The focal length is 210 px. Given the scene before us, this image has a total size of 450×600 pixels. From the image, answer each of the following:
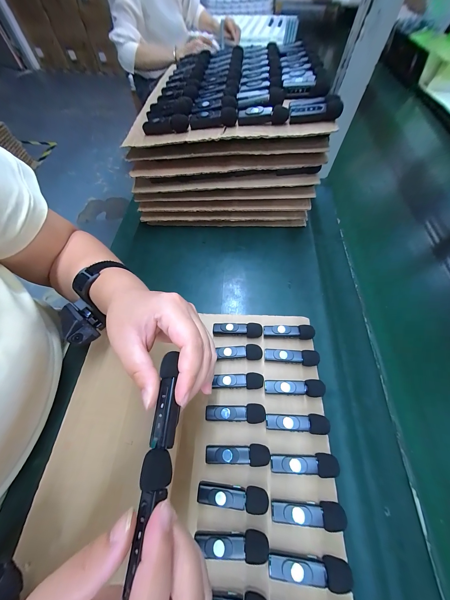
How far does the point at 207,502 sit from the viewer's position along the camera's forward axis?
200mm

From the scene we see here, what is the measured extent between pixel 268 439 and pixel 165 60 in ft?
4.31

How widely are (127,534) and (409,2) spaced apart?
5.445 feet

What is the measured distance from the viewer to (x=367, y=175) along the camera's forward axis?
110.0cm

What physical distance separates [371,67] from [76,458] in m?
0.61

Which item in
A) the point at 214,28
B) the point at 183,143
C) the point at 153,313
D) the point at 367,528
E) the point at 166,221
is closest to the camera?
the point at 153,313

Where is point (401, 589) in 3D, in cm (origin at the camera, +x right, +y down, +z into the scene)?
(14.7, 24.0, 17.7)

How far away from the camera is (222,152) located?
0.998 feet

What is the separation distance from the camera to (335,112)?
0.884ft

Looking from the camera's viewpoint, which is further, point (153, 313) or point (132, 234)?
point (132, 234)

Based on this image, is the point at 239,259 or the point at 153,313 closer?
the point at 153,313

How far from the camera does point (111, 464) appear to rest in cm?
22.4

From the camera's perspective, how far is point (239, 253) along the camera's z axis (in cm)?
36.7

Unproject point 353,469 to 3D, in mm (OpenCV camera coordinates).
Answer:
(130, 172, 216)

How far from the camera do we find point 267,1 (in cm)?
111.2

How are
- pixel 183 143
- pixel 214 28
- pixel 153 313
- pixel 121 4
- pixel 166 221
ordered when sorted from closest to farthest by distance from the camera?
pixel 153 313 < pixel 183 143 < pixel 166 221 < pixel 121 4 < pixel 214 28

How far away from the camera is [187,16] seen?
3.669 feet

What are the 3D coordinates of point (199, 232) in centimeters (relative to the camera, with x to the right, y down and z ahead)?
(-4.8, -12.5, 39.4)

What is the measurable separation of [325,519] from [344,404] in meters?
0.10

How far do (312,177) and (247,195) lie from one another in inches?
3.97

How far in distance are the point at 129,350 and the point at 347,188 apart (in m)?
1.47

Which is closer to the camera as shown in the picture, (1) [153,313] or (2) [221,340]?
(1) [153,313]

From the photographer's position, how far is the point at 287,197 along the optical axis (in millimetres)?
343
